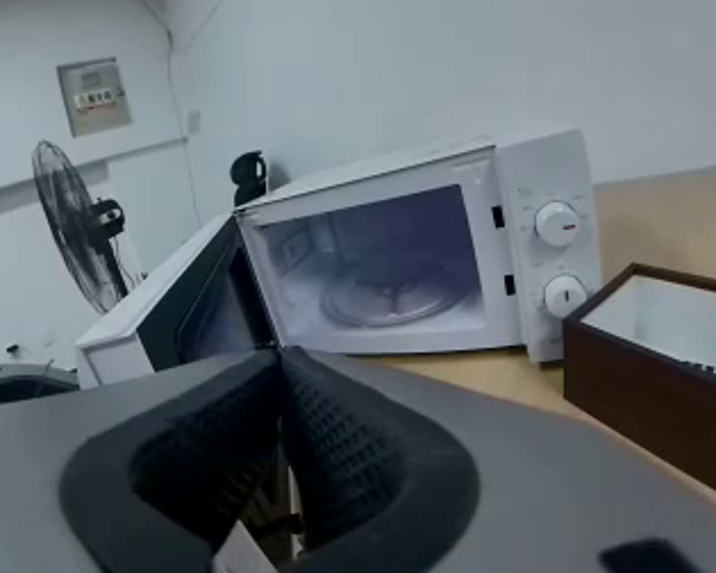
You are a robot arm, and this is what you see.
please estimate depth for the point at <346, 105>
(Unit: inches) It's roughly 56.1in from the lens.
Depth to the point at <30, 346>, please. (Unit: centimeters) Roughly 194.3cm from the viewpoint.
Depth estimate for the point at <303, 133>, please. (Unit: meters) Depth: 1.666m.
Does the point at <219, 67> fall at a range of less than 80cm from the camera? No.
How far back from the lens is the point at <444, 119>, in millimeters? That's 1202mm.
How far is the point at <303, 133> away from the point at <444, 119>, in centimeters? Roughly 79.6cm in a straight line.
